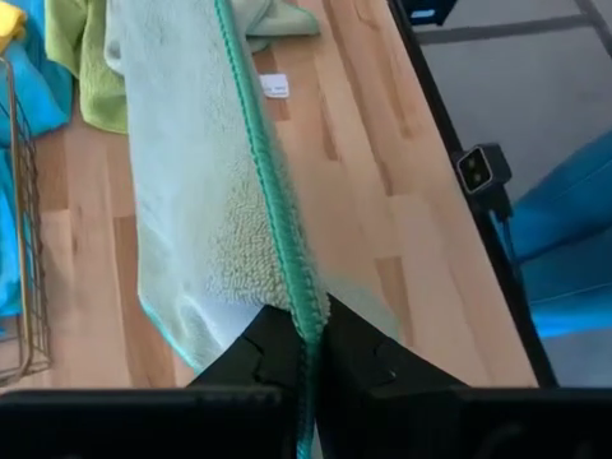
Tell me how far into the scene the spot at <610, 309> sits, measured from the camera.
Around 66.9 cm.
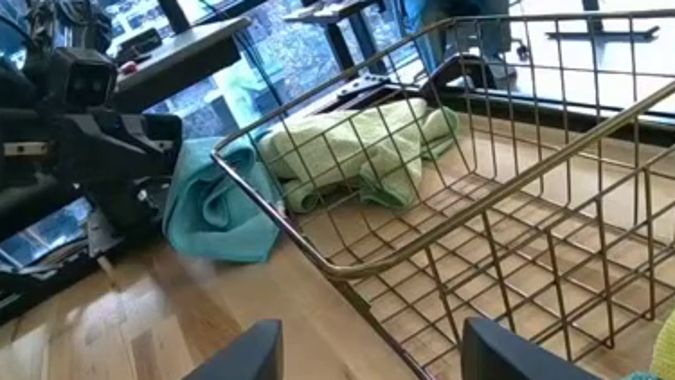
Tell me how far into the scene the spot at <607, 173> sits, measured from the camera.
Around 43.0 cm.
